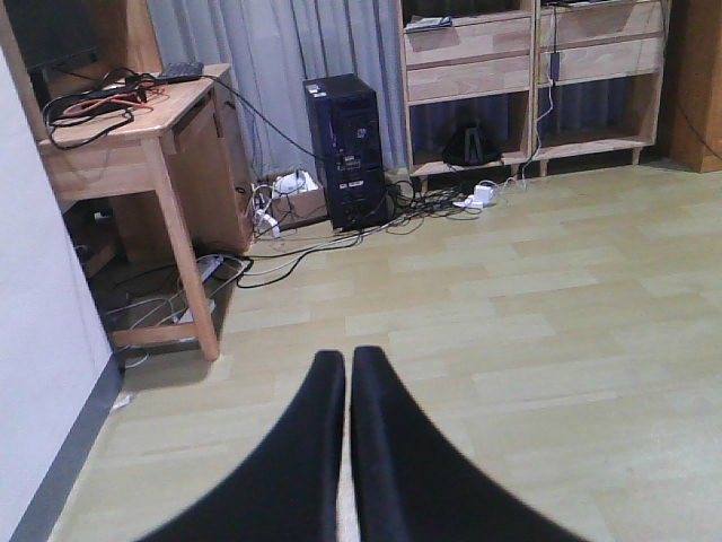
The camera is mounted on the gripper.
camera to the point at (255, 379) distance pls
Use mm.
1613 mm
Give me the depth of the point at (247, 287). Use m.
2.130 m
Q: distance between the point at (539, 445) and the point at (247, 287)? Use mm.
1219 mm
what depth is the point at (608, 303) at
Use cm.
174.3 cm
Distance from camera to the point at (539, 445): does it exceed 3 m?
nope
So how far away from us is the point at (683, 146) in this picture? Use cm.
268.0 cm
